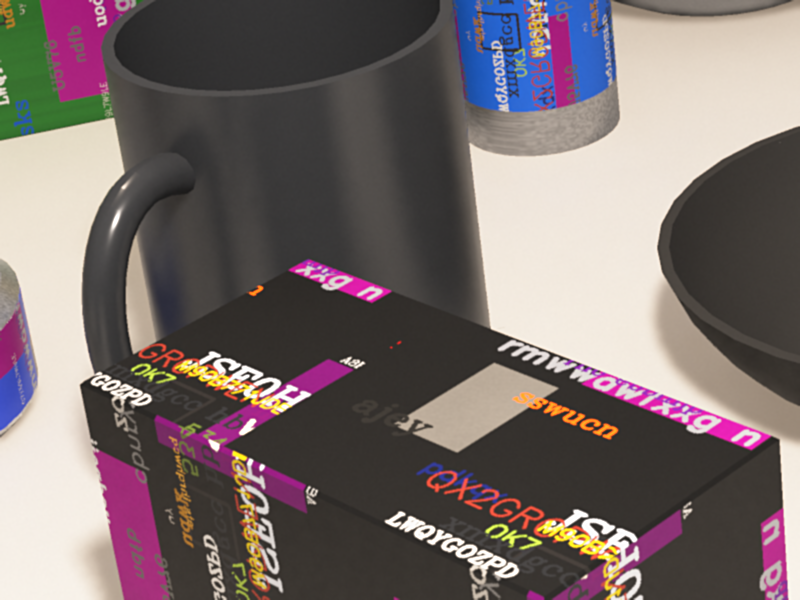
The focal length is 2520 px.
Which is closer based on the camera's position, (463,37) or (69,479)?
(69,479)

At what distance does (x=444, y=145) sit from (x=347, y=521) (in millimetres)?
153

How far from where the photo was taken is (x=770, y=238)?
0.661m

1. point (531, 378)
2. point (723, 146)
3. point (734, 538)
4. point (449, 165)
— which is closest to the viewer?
point (734, 538)

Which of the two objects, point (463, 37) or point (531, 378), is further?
point (463, 37)

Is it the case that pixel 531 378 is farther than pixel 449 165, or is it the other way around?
pixel 449 165

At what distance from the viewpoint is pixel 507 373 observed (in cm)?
49.6

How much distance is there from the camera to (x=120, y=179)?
0.568 meters

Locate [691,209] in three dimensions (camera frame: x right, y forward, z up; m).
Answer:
(0.074, 0.644, 0.023)

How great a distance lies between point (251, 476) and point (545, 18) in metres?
0.299

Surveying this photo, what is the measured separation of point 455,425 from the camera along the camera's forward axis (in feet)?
1.579

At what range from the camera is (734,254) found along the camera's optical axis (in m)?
0.651

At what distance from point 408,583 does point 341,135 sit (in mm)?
146

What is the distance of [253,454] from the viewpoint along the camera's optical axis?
48.1 centimetres

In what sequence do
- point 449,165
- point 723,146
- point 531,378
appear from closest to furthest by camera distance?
point 531,378 → point 449,165 → point 723,146

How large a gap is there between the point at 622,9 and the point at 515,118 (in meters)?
0.116

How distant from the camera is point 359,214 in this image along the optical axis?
581 mm

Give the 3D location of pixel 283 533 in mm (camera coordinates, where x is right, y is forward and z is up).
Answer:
(-22, 480, -44)

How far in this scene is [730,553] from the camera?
1.521 feet

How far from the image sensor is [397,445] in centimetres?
47.7

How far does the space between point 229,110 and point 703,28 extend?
12.22 inches

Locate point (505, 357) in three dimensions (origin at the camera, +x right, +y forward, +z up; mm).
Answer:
(21, 502, -11)

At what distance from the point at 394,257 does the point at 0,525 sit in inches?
4.73
